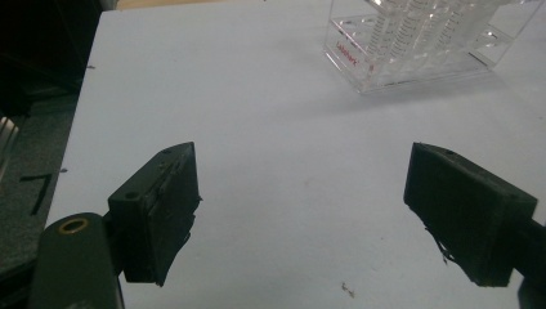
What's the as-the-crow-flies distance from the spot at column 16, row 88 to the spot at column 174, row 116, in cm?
About 127.9 cm
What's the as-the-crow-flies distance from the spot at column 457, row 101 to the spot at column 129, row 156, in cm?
About 27.5 cm
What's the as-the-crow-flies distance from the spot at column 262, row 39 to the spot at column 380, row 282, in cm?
About 26.3 cm
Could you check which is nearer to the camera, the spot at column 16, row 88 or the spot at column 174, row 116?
The spot at column 174, row 116
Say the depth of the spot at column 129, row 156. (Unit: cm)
About 19.3 cm
